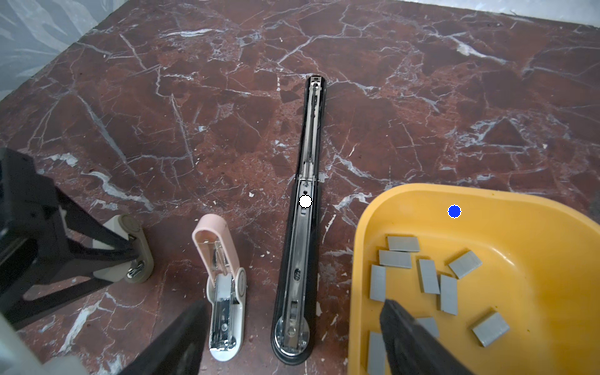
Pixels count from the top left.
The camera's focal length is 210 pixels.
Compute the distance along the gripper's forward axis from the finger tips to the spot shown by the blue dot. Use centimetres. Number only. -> 8.1
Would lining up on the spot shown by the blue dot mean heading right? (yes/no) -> yes
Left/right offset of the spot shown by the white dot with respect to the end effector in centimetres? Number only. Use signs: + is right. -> 1.4
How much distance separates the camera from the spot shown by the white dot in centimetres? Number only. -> 20.1
